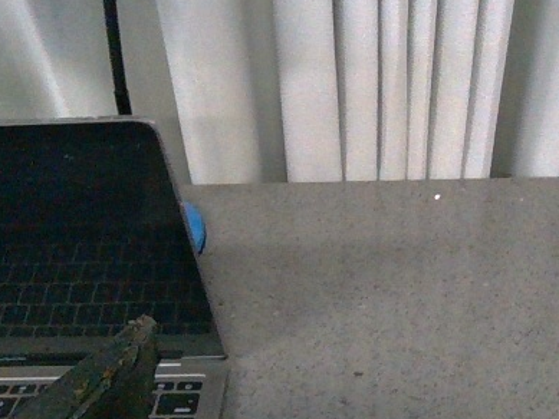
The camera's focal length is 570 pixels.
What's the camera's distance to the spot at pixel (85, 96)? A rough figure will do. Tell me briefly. Somewhere near 0.56m.
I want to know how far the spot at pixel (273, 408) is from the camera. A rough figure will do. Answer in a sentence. I'd say 0.38m.
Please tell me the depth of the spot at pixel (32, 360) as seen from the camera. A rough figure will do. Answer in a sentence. The depth is 0.43m.
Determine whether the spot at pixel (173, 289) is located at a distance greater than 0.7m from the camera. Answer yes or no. no
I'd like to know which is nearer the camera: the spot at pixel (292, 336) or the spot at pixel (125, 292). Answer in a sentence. The spot at pixel (125, 292) is the nearer one.
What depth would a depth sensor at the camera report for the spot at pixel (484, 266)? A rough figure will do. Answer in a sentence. I'd estimate 0.47m.
